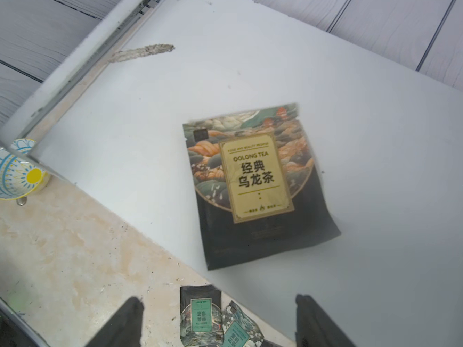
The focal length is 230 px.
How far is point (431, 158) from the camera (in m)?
0.152
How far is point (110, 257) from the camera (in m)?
0.454
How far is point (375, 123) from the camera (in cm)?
16.1
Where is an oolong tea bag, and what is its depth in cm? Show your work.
Location: (201, 331)
Edges: (180, 316), (220, 314)
Apparent size = √((220 - 180)² + (316 - 314)²) = 40 px
True size ≈ 7.2 cm
Depth = focal length × true size / apparent size = 230 × 7.2 / 40 = 41.4 cm
